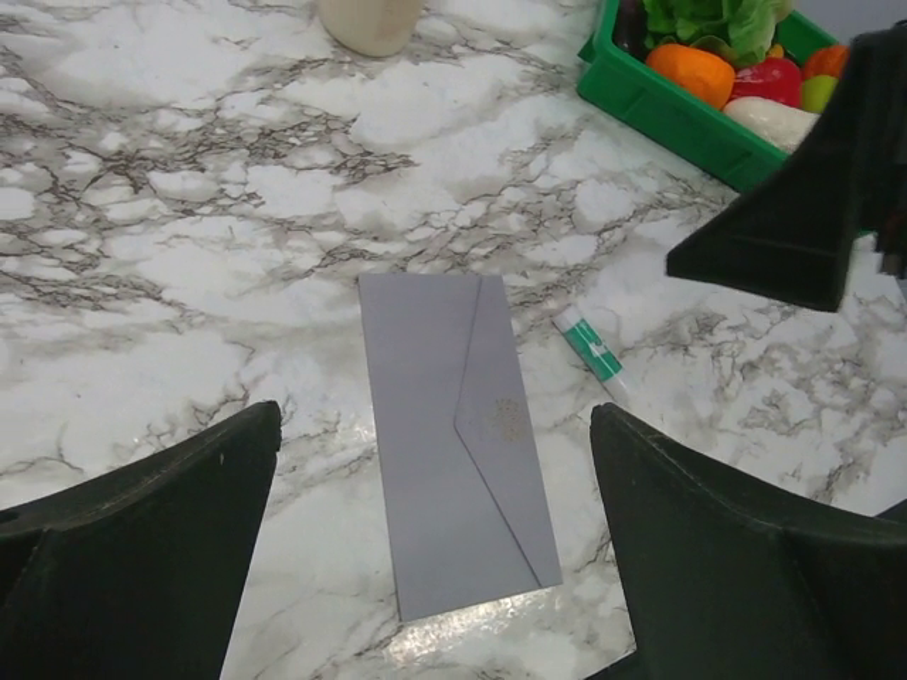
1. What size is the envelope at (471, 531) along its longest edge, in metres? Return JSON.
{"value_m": 0.218}
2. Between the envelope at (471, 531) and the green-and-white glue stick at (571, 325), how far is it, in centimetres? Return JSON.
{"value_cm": 17.7}
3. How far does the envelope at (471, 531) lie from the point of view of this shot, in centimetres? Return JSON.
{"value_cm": 34.8}
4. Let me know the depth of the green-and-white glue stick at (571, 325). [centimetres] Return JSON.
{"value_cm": 43.3}
